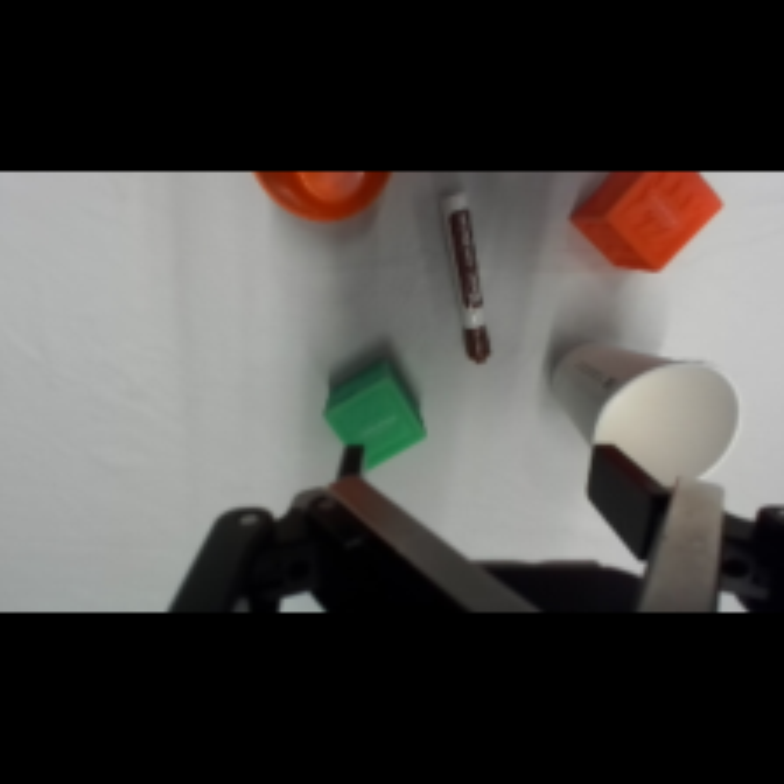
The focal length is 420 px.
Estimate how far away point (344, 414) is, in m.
0.302
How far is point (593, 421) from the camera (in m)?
0.266
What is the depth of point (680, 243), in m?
0.272
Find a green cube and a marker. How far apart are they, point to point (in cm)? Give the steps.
Green cube: at (372, 411), depth ≈ 30.4 cm
Marker: at (456, 211), depth ≈ 29.2 cm
Offset in the image plane ≈ 15.0 cm
Depth offset = 30.4 - 29.2 = 1.2 cm
Total distance = sqrt(offset in the image plane^2 + depth offset^2) = sqrt(15.0^2 + 1.2^2) = 15.0 cm
